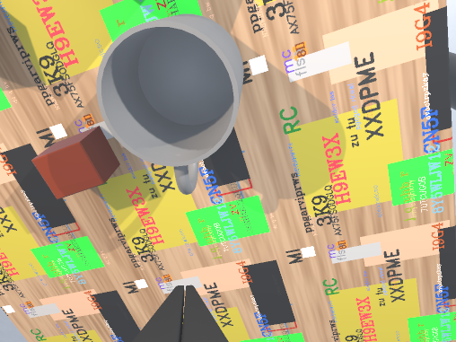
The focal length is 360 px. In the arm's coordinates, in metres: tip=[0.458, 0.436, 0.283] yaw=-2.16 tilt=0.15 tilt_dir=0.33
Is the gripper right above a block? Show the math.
Block: at (77, 162)
Where the gripper would land: (227, 118)
Offset right in the picture: about -0.118 m
Offset up in the picture: about -0.026 m
Picture right, in the arm's axes = (cos(yaw), sin(yaw)) = (cos(-2.16), sin(-2.16)) = (-0.556, -0.831)
Picture up, in the arm's axes = (-sin(yaw), cos(yaw)) = (0.831, -0.556)
Move = offset right * picture right + offset up * picture up = -0.118 * (-0.556, -0.831) + (-0.026) * (0.831, -0.556) = (0.044, 0.113) m
Goal = tip + move = (0.458, 0.436) + (0.044, 0.113) = (0.502, 0.549) m
Distance to move = sqrt(0.044^2 + 0.113^2) = 0.121 m
Lined up (within 0.02 m)? 0.121 >= 0.02, so no
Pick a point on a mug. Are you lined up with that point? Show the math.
Mug: at (171, 92)
Where the gripper would land: (227, 118)
Offset right in the picture: about -0.044 m
Offset up in the picture: about 0.022 m
Picture right, in the arm's axes = (cos(yaw), sin(yaw)) = (cos(-2.16), sin(-2.16)) = (-0.556, -0.831)
Picture up, in the arm's axes = (-sin(yaw), cos(yaw)) = (0.831, -0.556)
Move = offset right * picture right + offset up * picture up = -0.044 * (-0.556, -0.831) + 0.022 * (0.831, -0.556) = (0.043, 0.024) m
Goal = tip + move = (0.458, 0.436) + (0.043, 0.024) = (0.501, 0.460) m
Distance to move = sqrt(0.043^2 + 0.024^2) = 0.049 m
Lined up (within 0.02 m)? 0.049 >= 0.02, so no
